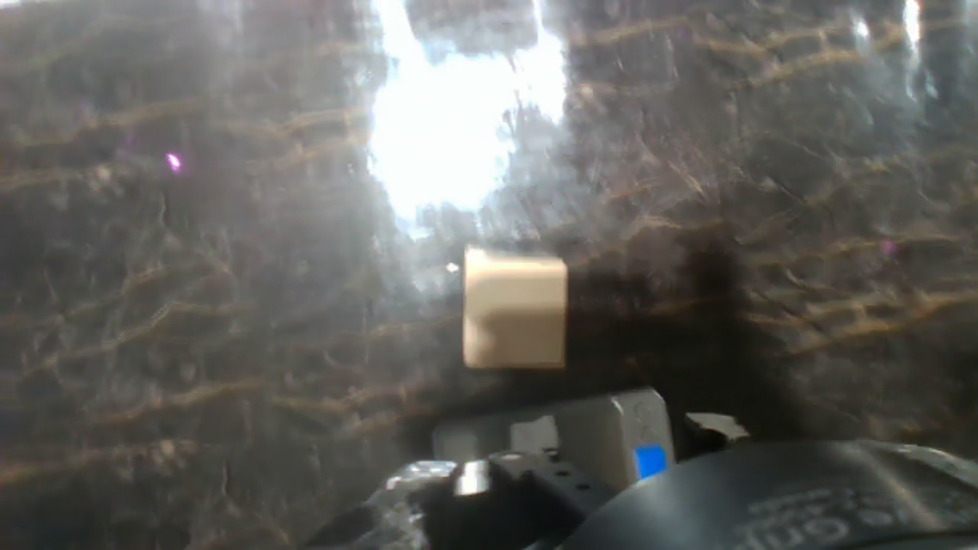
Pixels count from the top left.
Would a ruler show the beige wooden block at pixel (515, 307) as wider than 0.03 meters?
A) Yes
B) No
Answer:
A
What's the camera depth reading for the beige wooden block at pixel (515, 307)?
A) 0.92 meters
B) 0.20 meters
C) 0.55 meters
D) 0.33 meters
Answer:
D
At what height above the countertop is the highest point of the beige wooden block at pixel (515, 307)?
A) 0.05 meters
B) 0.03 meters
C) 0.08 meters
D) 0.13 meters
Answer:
A
